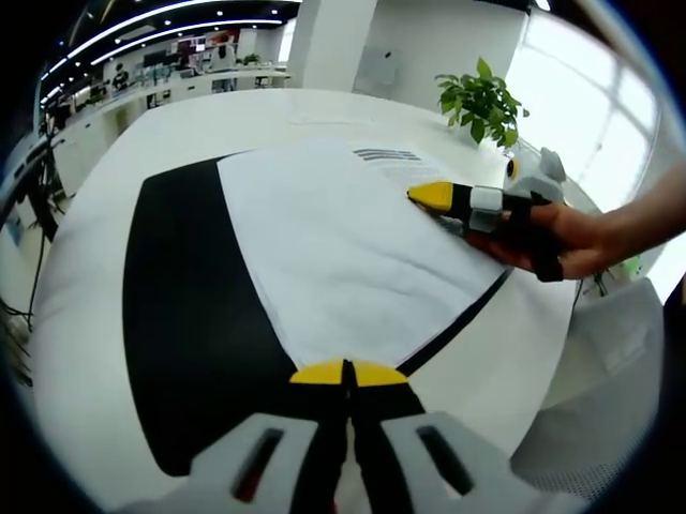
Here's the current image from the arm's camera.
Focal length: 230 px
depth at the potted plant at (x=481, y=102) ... 57.4cm
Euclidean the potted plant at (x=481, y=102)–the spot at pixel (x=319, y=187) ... 80.6cm
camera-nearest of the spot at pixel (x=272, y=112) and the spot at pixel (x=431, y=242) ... The spot at pixel (x=431, y=242)
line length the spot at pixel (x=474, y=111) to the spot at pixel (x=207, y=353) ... 96.4cm
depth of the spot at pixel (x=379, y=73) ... 245.2cm
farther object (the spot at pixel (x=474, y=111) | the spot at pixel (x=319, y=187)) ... The spot at pixel (x=474, y=111)
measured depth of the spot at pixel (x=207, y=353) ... 10.6cm
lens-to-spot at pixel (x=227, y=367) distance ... 10.5cm
